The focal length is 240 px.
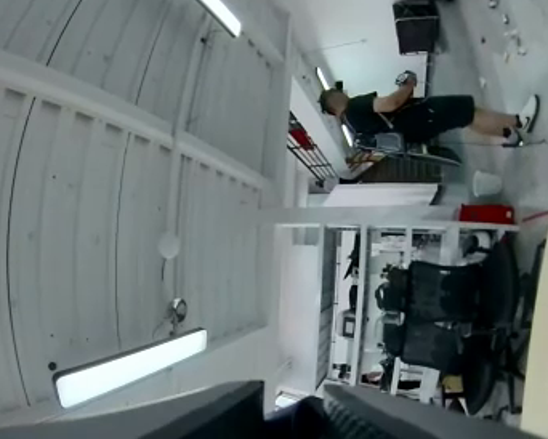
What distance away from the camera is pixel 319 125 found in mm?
5114

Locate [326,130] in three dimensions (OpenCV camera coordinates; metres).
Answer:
(1.128, -2.016, 5.274)

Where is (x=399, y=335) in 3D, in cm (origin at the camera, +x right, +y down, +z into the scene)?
(105.5, 94.9, 168.1)

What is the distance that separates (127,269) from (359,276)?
6.584ft

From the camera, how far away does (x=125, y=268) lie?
163.8cm

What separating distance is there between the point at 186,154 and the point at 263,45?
2235mm

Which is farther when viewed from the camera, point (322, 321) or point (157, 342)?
point (322, 321)

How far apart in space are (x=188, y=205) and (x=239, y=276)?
109.7 centimetres

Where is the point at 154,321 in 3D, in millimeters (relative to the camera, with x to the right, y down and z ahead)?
(-1019, 811, 1793)

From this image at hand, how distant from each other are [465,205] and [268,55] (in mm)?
3311

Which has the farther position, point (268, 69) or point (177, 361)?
point (268, 69)

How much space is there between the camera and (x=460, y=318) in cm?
126.2

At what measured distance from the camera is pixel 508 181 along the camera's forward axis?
169.9 cm

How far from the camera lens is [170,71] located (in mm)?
2027

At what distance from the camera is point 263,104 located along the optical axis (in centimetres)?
340.8

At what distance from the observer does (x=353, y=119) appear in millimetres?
1773

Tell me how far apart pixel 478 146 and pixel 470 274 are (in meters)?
2.107

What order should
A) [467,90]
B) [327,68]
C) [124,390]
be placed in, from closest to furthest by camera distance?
[124,390]
[467,90]
[327,68]

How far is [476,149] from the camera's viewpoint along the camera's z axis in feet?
8.231

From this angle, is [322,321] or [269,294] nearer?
[322,321]

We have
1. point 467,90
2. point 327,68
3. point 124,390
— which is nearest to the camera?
point 124,390

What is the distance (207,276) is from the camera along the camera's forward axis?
93.78 inches

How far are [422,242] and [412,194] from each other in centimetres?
190.5
